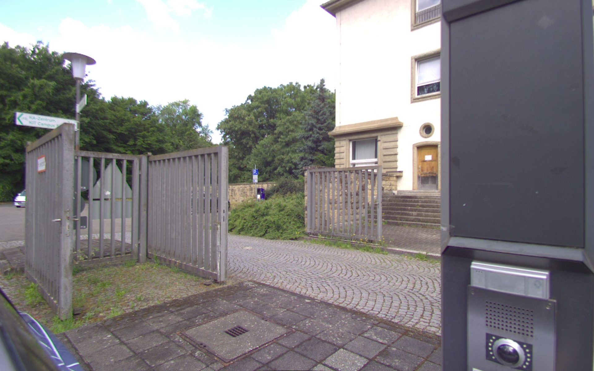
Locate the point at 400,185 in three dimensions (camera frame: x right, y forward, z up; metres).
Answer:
(5.41, 15.49, -0.08)

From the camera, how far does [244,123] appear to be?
4831 cm

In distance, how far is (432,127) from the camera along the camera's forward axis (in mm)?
14438

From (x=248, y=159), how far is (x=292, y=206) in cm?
3747

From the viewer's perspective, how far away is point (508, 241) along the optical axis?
8477 millimetres

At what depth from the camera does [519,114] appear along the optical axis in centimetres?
1221

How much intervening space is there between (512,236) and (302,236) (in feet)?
21.0

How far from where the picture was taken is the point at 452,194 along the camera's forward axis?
13303 millimetres

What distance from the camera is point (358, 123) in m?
17.1

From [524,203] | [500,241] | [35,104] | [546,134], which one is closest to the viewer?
[500,241]

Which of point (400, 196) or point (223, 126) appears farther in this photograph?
point (223, 126)

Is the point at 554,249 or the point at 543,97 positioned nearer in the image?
the point at 554,249

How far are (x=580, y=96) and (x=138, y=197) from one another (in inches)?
578

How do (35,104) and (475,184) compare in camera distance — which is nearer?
(475,184)

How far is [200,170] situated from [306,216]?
615 centimetres

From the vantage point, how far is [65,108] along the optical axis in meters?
38.0

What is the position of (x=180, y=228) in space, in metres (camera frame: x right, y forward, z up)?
(-2.11, 5.81, -0.81)

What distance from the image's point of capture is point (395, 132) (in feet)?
51.3

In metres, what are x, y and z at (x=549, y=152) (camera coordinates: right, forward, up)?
(9.68, 11.61, 1.17)

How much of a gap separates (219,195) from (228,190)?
167 mm

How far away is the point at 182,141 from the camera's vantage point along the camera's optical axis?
6938 centimetres

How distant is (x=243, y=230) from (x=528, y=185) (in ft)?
37.1

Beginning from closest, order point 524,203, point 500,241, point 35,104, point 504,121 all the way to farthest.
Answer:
point 500,241 < point 524,203 < point 504,121 < point 35,104
